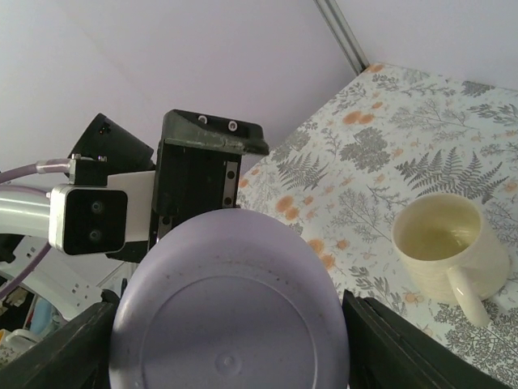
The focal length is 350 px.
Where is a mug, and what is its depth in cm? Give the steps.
Location: (464, 273)
Edges: (416, 285), (495, 233)
Size in the image = sqrt((495 - 416)**2 + (285 - 233)**2) = 95 px
True size ~ 9.5 cm
Distance from the camera = focal length * true size / size in the image = 350 * 9.5 / 95 = 35.0 cm
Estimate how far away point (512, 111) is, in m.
0.494
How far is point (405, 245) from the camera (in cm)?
39.7
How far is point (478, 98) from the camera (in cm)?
54.8
